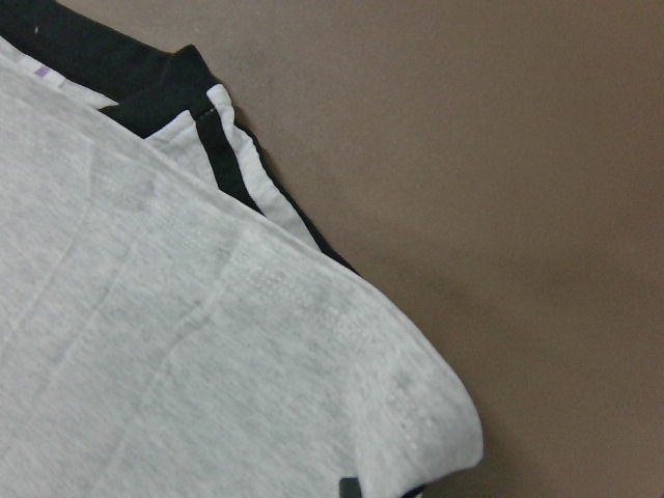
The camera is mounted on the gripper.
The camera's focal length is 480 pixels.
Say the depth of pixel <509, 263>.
0.183 m from the camera.
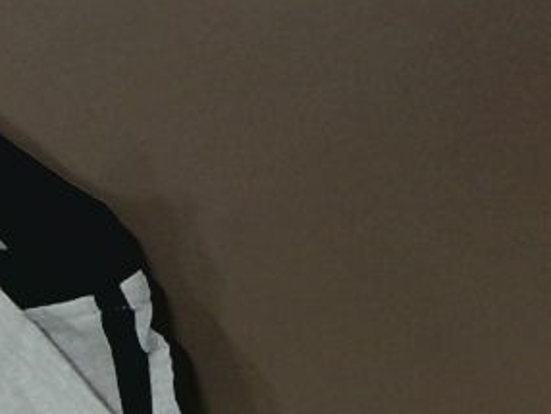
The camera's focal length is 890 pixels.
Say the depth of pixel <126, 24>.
0.280 m from the camera.
